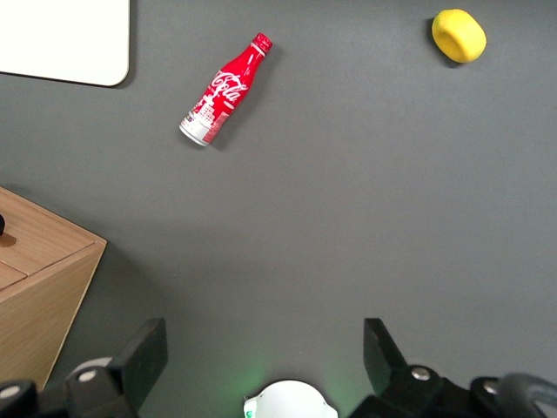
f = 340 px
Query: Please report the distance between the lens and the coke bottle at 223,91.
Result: Approximately 49.0 cm
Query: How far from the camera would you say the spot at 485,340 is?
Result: Approximately 63.0 cm
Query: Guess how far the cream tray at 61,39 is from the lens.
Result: Approximately 52.4 cm
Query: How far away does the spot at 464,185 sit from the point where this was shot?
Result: Approximately 56.2 cm
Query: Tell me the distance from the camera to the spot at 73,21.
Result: Approximately 51.8 cm
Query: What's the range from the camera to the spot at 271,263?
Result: Approximately 60.5 cm
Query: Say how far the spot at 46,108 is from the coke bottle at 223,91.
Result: Approximately 31.1 cm
